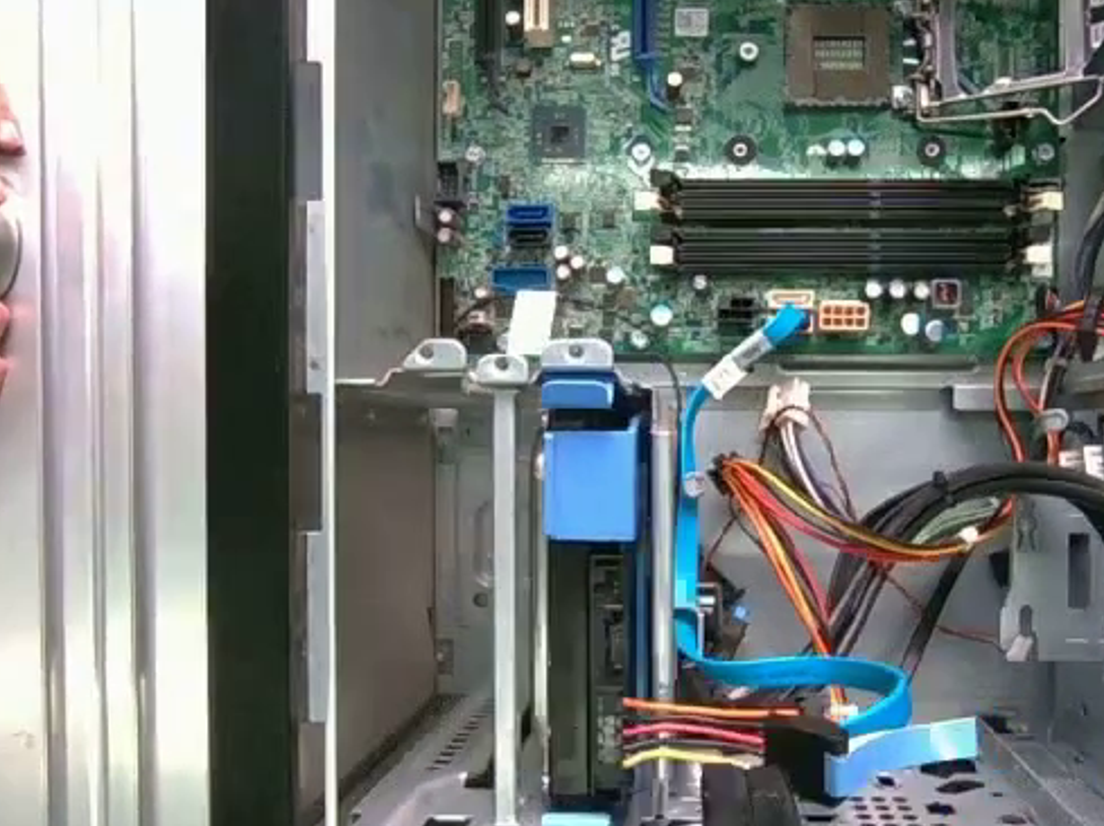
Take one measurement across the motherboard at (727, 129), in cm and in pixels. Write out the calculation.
Physical span ≈ 24.1 cm
Edge pixels: (442, 127), (1060, 132)
Span in the image = √((1060 − 442)² + (132 − 127)²) = 618 px
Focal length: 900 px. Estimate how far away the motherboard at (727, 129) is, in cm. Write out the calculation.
Depth = focal length × physical span / span in the image = 900 × 24.1 / 618 = 35.1 cm
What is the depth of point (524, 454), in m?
0.224
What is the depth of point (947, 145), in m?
0.347
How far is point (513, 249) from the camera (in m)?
0.351
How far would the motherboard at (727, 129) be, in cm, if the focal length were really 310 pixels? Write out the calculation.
Depth = focal length × physical span / span in the image = 310 × 24.1 / 618 = 12.1 cm
